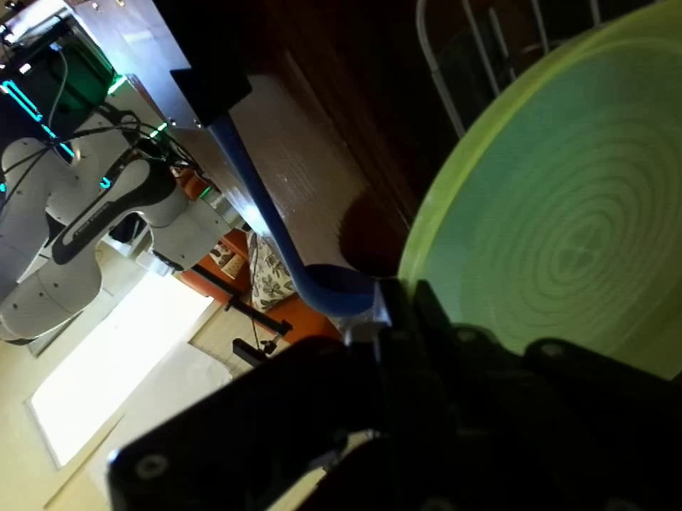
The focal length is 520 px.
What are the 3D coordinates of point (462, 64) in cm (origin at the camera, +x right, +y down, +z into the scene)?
(6.8, -10.7, 29.9)

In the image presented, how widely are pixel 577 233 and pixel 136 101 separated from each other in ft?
3.85

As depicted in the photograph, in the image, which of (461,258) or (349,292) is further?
(349,292)

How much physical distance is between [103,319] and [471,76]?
316.7 cm

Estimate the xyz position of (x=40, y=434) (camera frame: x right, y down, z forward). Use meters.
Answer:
(-1.553, 0.928, 2.589)

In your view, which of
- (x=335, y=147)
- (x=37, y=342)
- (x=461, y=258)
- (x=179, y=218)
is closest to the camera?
(x=461, y=258)

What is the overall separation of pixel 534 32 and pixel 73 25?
1295 millimetres

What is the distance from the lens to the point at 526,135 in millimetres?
169

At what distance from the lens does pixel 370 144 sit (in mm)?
325

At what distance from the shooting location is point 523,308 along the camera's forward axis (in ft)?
0.71

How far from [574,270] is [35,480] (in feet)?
9.38

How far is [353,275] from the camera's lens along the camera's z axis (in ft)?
1.51

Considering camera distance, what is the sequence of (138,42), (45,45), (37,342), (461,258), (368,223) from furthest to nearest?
1. (37,342)
2. (45,45)
3. (368,223)
4. (138,42)
5. (461,258)

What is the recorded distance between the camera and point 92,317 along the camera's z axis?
3.12 meters

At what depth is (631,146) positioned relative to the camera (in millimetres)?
192

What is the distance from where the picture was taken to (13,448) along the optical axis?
2614 mm

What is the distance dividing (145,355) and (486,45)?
8.645 feet

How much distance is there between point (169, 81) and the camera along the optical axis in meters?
0.29

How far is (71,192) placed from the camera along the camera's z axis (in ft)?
3.64

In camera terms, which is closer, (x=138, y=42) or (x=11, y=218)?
(x=138, y=42)

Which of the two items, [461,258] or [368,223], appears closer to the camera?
[461,258]

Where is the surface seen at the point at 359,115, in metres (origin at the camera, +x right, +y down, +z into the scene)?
(0.010, -0.083, 0.311)

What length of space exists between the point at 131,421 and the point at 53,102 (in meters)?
1.59
